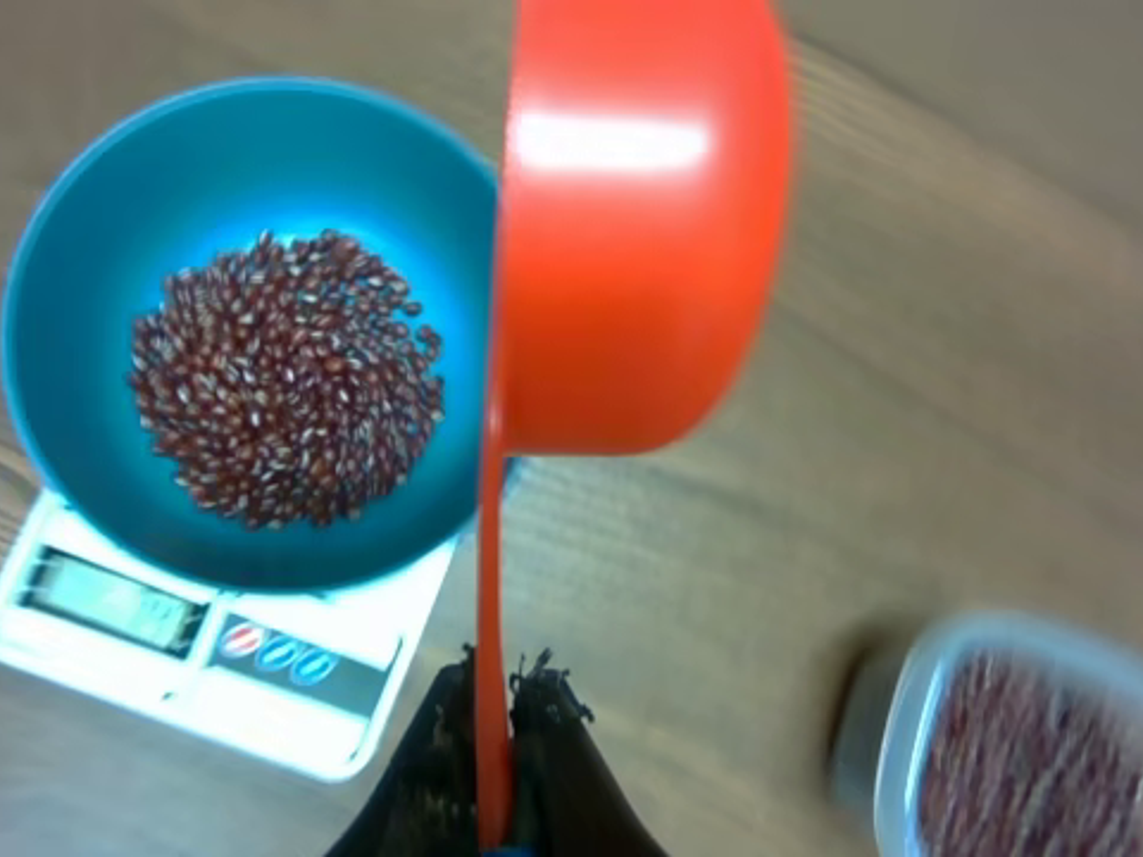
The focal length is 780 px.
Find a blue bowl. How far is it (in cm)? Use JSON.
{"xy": [291, 155], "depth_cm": 27.5}
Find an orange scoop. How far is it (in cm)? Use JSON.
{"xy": [646, 170], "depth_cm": 8.4}
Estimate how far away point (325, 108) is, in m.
0.253
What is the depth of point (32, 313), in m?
0.227
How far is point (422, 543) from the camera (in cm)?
25.1
